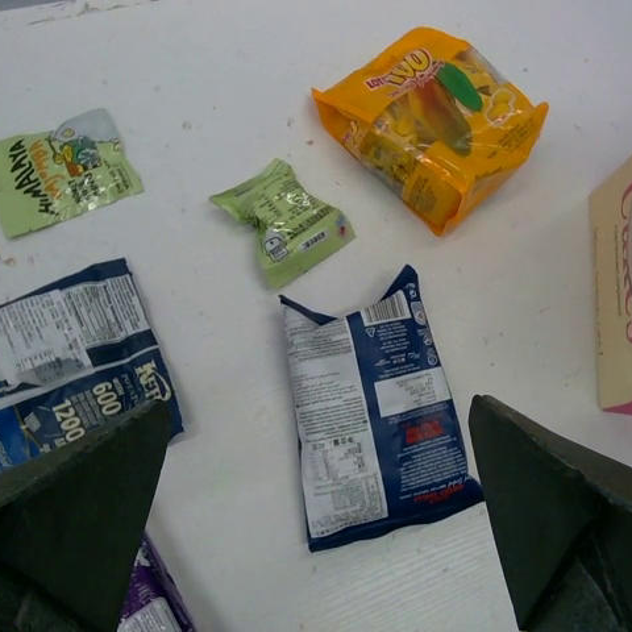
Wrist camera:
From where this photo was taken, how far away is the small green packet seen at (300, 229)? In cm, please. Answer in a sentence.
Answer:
Measured from the camera, the small green packet seen at (300, 229) is 41.1 cm away.
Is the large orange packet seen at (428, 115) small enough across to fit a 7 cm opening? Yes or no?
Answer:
no
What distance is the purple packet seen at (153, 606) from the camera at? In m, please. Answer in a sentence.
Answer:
The purple packet seen at (153, 606) appears at a camera distance of 0.311 m.
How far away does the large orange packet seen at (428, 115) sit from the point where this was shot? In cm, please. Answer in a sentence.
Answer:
From the lens, the large orange packet seen at (428, 115) is about 42.0 cm away.
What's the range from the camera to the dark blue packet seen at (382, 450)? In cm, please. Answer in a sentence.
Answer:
From the lens, the dark blue packet seen at (382, 450) is about 35.7 cm away.
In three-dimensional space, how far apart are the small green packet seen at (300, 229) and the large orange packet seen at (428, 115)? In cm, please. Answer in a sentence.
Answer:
Measured point to point, the small green packet seen at (300, 229) and the large orange packet seen at (428, 115) are 14.2 cm apart.
